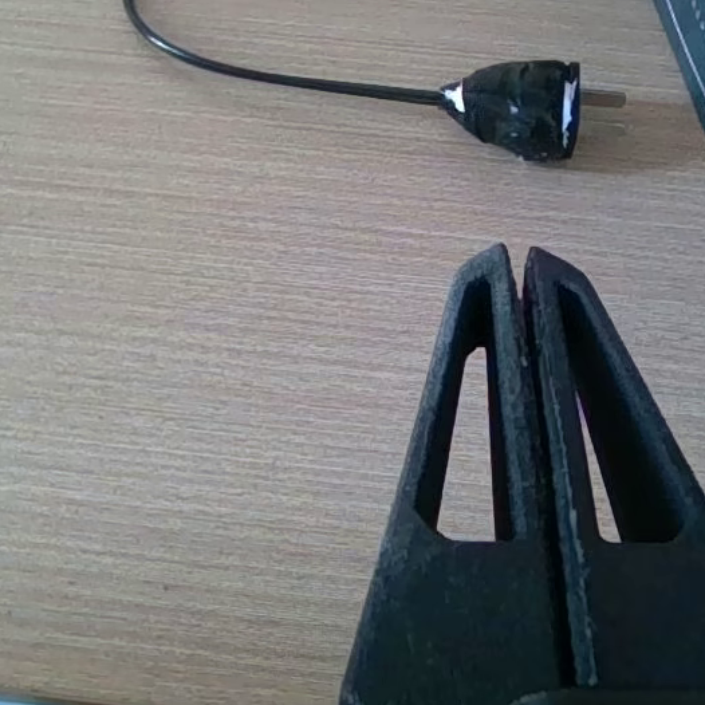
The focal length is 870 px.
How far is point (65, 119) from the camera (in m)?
0.280
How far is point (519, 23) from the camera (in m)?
0.301
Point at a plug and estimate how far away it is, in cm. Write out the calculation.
Pixel: (516, 99)
Opposite edges: (533, 60), (533, 161)
Span in pixels = 161 − 60 = 101 px
Physical span ≈ 3.0 cm
Distance = focal length × physical span / span in pixels = 870 × 3.0 / 101 = 25.8 cm
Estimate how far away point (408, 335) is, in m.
0.246
